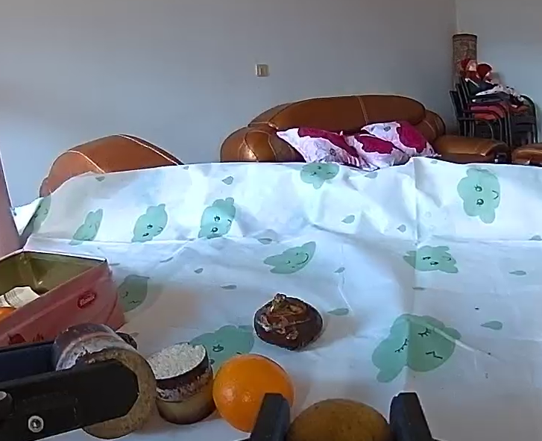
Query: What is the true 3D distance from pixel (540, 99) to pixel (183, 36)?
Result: 3.27 m.
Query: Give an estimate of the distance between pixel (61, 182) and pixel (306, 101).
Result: 1.96 m.
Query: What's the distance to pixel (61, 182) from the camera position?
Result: 1.70 m.
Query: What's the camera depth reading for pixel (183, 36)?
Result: 2.73 m.
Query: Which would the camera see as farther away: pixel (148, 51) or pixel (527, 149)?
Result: Pixel (527, 149).
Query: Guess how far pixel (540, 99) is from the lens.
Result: 3.76 m.
